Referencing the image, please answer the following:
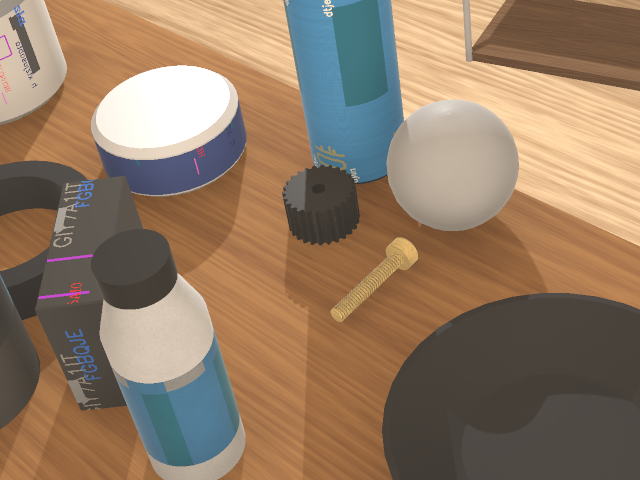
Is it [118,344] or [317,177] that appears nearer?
[118,344]

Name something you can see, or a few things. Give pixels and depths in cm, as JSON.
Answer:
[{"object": "bottle", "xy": [166, 359], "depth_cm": 42.1}, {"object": "can", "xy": [170, 130], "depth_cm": 60.7}]

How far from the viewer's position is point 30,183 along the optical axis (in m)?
0.616

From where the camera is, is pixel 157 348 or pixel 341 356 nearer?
pixel 157 348

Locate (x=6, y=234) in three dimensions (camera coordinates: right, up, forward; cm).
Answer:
(-17.5, 0.3, 61.7)

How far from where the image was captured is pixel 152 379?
1.402 feet

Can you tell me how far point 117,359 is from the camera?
425 millimetres

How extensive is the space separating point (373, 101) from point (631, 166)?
1.120 m

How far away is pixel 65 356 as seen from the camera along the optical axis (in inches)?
19.25

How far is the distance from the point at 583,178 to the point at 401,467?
1219 millimetres

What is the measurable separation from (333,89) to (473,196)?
0.091 meters

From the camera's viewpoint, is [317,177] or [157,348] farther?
[317,177]

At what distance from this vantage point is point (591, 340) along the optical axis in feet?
1.602

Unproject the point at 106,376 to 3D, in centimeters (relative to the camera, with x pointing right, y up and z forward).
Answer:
(-9.6, -6.1, 49.9)

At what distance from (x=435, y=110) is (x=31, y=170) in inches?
9.13

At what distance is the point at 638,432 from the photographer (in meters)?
0.460

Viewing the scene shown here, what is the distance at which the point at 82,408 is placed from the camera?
1.687 feet

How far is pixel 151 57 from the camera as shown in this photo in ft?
2.389
